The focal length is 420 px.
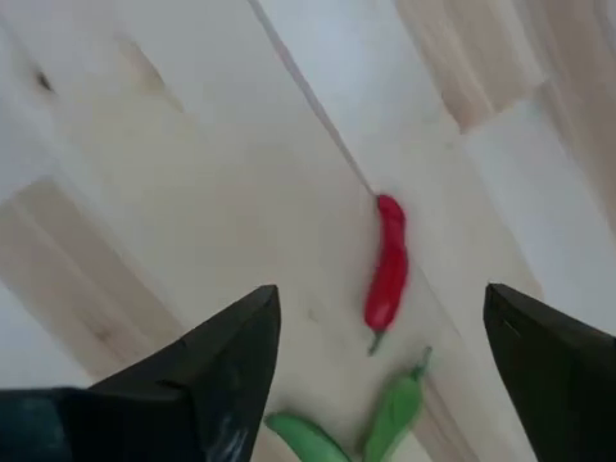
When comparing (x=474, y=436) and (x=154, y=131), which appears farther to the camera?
(x=474, y=436)

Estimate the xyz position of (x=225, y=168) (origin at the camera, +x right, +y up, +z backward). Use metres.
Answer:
(-0.031, 0.023, -0.160)

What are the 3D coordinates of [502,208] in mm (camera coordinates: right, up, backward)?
(85, 10, -175)

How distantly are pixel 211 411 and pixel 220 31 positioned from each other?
0.131 metres

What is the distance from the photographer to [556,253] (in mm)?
182

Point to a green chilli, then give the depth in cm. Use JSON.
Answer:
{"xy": [397, 410], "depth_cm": 18.0}

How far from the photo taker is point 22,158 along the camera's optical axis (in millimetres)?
153

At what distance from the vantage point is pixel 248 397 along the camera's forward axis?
8.3 cm

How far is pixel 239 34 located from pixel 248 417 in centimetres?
12.8

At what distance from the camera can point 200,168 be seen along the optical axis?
0.523 ft

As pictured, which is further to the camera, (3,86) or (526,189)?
(526,189)

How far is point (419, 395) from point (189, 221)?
123 mm

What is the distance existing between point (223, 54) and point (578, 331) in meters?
0.140

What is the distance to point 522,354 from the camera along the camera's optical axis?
83 millimetres

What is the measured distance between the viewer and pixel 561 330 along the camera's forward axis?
2.89 inches

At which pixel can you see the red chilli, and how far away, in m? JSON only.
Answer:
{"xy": [385, 268], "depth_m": 0.168}

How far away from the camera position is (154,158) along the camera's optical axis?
157 millimetres

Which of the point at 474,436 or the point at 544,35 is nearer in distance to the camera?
the point at 544,35

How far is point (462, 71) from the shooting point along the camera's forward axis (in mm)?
162
